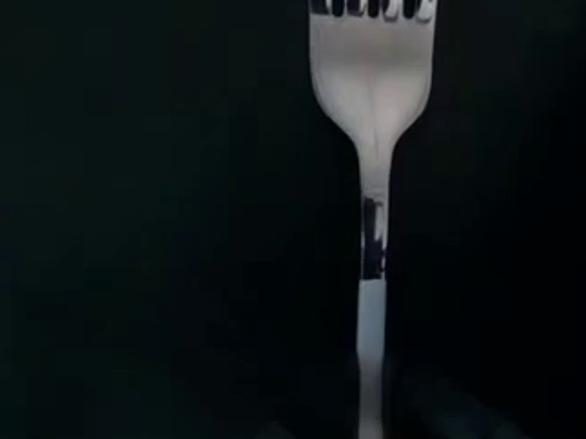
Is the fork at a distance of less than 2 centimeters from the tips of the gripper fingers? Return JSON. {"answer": false}
